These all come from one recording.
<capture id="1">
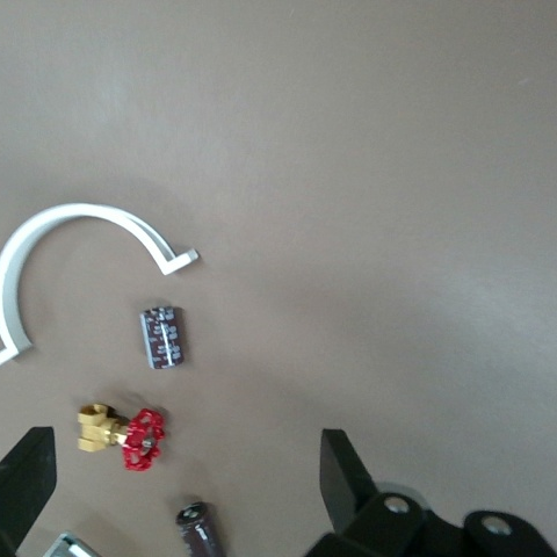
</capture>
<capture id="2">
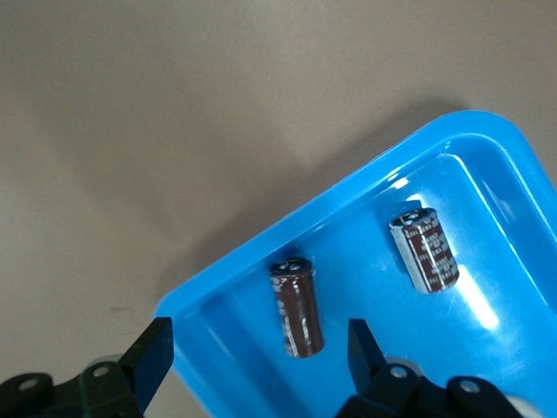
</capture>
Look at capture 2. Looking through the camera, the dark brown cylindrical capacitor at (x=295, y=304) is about 217 mm away.
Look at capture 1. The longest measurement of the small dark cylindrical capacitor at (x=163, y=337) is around 49 mm.
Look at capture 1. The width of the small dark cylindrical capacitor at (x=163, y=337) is 29 mm.
